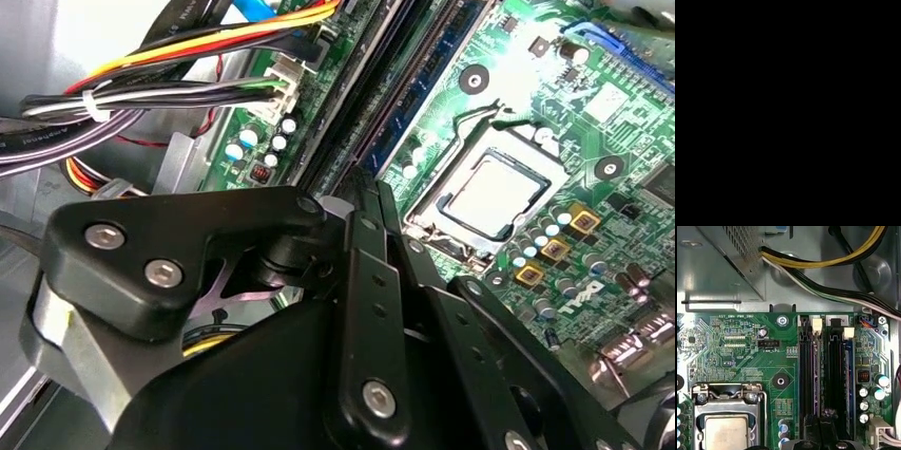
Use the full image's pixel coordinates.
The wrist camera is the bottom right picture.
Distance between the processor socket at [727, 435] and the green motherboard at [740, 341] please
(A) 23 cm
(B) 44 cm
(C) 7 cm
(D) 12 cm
(C) 7 cm
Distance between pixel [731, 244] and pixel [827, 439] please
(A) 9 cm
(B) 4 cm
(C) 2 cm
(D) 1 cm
(A) 9 cm
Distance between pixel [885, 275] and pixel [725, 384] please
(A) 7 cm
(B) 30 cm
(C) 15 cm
(C) 15 cm
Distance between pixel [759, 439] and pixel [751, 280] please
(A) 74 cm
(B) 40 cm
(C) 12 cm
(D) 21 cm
(C) 12 cm
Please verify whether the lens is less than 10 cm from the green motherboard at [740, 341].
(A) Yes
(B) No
(B) No
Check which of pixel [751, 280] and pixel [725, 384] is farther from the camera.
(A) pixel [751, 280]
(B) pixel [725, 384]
(B) pixel [725, 384]
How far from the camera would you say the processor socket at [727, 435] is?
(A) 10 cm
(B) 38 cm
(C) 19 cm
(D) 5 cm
(C) 19 cm
